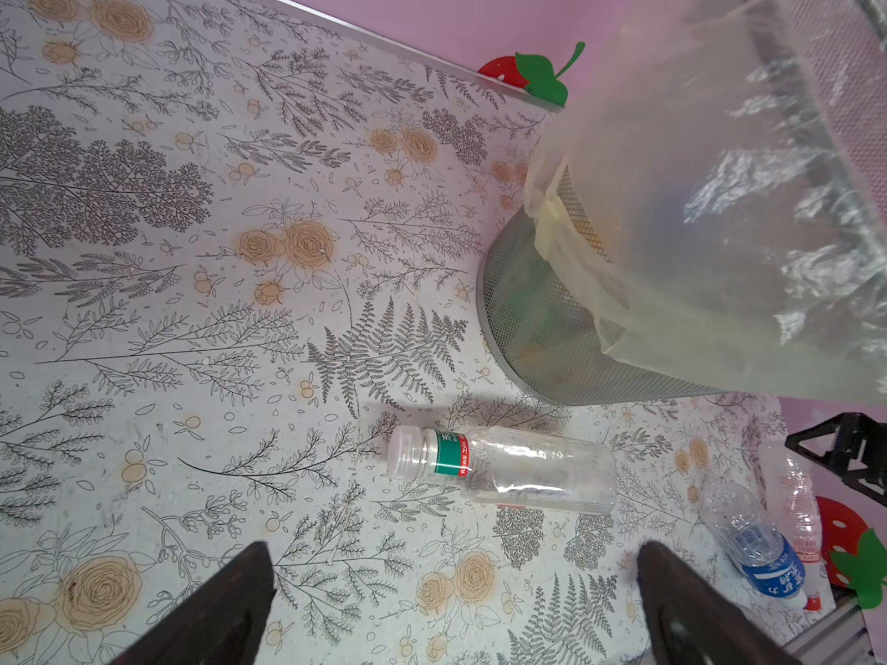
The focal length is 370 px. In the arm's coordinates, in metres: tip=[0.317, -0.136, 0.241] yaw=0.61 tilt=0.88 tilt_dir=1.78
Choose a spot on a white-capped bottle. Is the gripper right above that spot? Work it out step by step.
White-capped bottle: at (513, 467)
Where the gripper would land: (336, 502)
Offset right in the image: about 0.123 m
Offset up in the image: about 0.025 m
Image right, in the arm's axes = (cos(yaw), sin(yaw)) = (cos(0.61), sin(0.61)) = (0.820, 0.573)
Image up, in the arm's axes = (-sin(yaw), cos(yaw)) = (-0.573, 0.820)
Move = offset right * image right + offset up * image up = 0.123 * (0.820, 0.573) + 0.025 * (-0.573, 0.820) = (0.087, 0.091) m
Goal = tip + move = (0.317, -0.136) + (0.087, 0.091) = (0.404, -0.045) m
Length of the move = sqrt(0.087^2 + 0.091^2) = 0.126 m
Lined up (within 0.02 m)? 0.126 >= 0.02, so no
